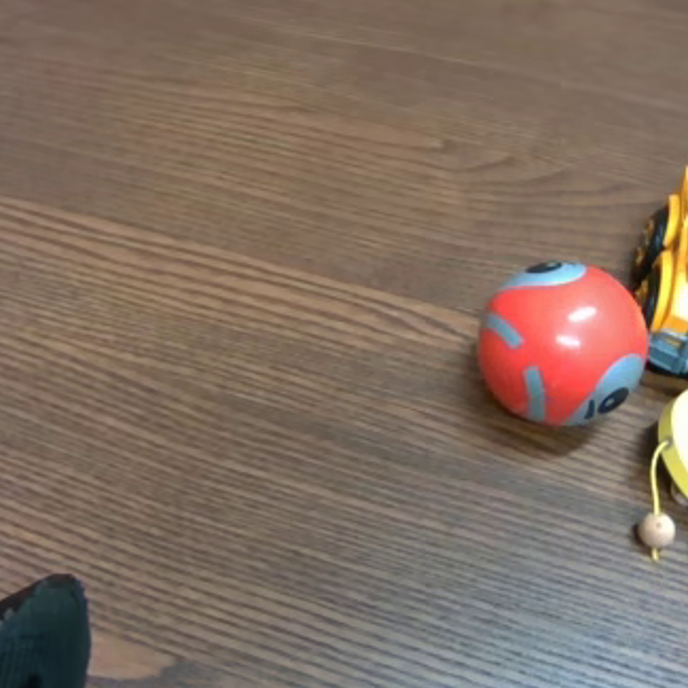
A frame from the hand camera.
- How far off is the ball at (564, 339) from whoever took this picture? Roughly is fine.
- ~22 cm
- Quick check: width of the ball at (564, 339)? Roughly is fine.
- ~6 cm
